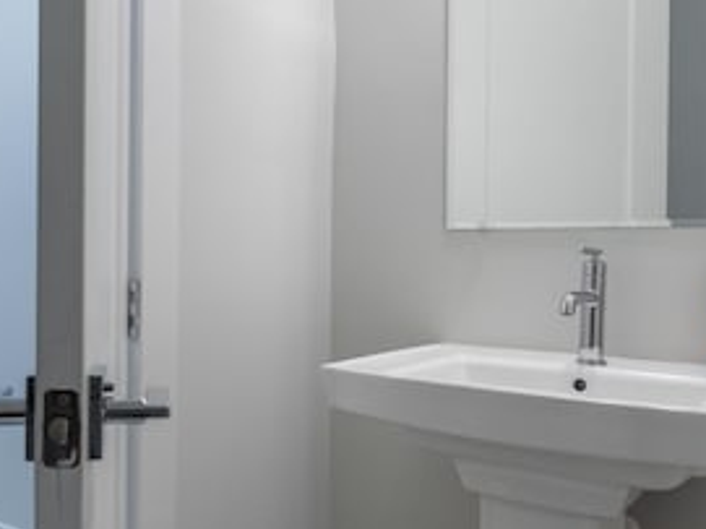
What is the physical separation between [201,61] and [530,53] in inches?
26.6

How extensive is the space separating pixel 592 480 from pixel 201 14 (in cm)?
100

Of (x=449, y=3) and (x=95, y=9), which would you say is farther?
(x=449, y=3)

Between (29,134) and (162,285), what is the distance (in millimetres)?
899

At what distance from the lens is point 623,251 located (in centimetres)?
149

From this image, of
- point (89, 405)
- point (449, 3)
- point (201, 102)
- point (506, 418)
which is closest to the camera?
point (89, 405)

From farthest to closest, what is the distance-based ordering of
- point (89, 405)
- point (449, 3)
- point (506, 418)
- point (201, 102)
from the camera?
point (449, 3) > point (201, 102) > point (506, 418) > point (89, 405)

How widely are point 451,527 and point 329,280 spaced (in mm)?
580

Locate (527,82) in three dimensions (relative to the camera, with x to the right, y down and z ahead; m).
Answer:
(0.34, -0.37, 1.61)

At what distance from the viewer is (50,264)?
0.63 meters

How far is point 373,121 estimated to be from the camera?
67.2 inches

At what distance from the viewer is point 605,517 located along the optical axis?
1.19 meters

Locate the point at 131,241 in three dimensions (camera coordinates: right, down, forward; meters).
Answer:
(-0.30, -0.03, 0.98)

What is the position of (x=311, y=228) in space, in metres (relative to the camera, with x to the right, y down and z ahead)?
(-0.10, -0.08, 1.69)

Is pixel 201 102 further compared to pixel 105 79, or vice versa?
pixel 201 102

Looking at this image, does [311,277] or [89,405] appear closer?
[89,405]

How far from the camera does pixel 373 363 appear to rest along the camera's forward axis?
1390 millimetres

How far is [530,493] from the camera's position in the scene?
1230mm

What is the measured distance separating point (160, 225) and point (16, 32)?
1.05 metres

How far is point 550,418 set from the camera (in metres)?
1.09

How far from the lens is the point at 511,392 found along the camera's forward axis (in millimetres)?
1108

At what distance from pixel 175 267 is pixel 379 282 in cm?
56

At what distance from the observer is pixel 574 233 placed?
1519 millimetres
